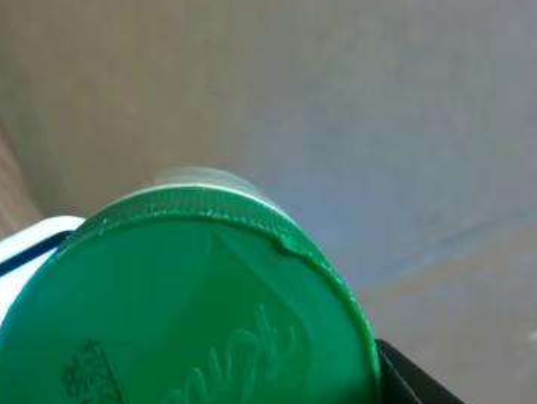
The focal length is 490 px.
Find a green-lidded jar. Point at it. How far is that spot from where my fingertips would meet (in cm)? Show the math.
Where the fingertips would meet: pixel (199, 365), depth ≈ 9.5 cm
Green-lidded jar: pixel (185, 351), depth ≈ 7.8 cm
Ahead = object depth - fingertip depth = 7.8 - 9.5 = -1.7 cm
Right of the fingertips ≈ -0.2 cm
Down from the fingertips ≈ -0.9 cm
Total distance = √(ahead² + right² + down²) = √((-1.7)² + (-0.2)² + (-0.9)²) = 1.9 cm
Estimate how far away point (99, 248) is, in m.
0.074
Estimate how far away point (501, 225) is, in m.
0.184
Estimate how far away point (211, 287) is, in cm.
7.5
